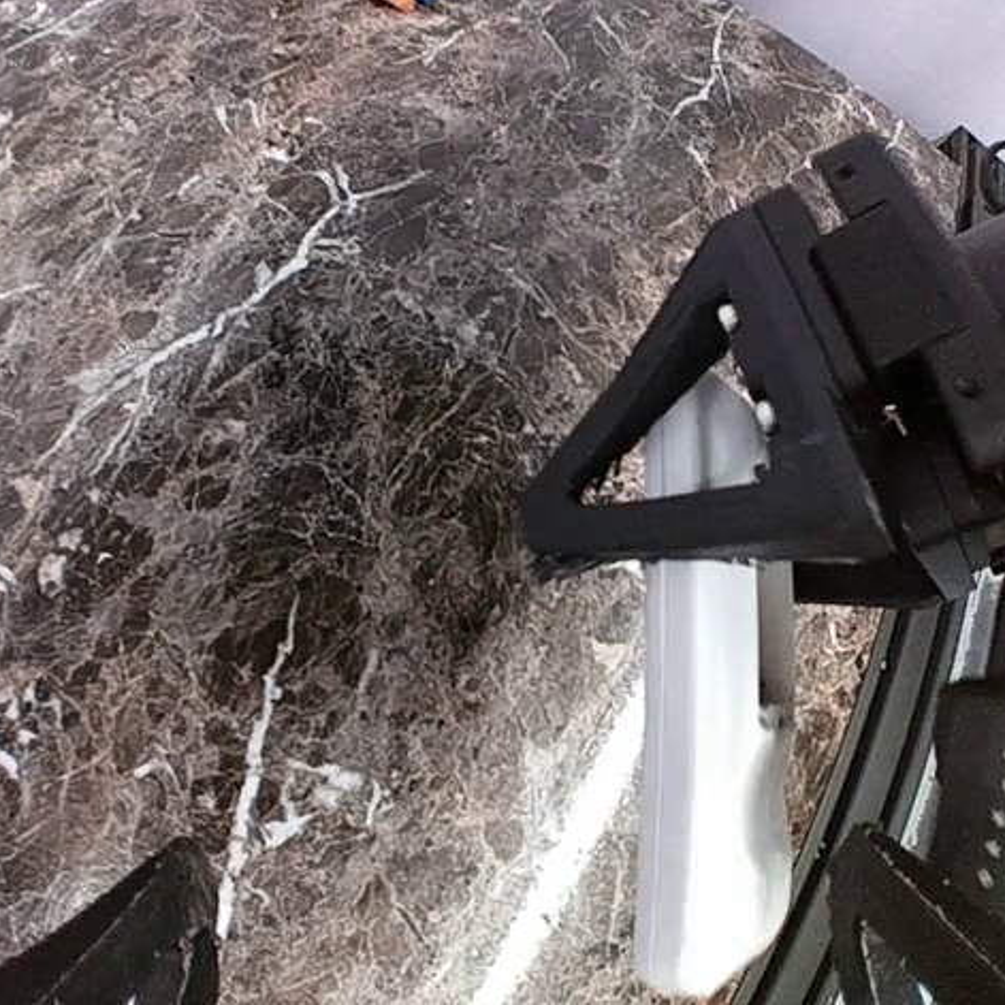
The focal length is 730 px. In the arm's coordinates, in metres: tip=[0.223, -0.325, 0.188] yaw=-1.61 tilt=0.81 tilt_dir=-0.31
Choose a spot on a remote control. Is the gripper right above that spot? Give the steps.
Remote control: pixel (709, 814)
Going straight down, the gripper lands at: (394, 803)
Gap right in the picture ≈ 0.044 m
Gap up in the picture ≈ 0.006 m
Picture right, in the arm's axes = (cos(yaw), sin(yaw)) = (cos(-1.61), sin(-1.61)) = (-0.039, -0.999)
Picture up, in the arm's axes = (-sin(yaw), cos(yaw)) = (0.999, -0.039)
Move = gap right × picture right + gap up × picture up = 0.044 × (-0.039, -0.999) + 0.006 × (0.999, -0.039) = (0.004, -0.044) m
Goal = tip + move = (0.223, -0.325) + (0.004, -0.044) = (0.227, -0.369) m
Length of the move = √(0.004² + (-0.044)²) = 0.044 m
Lined up (within 0.02 m)? 0.044 ≥ 0.02, so no
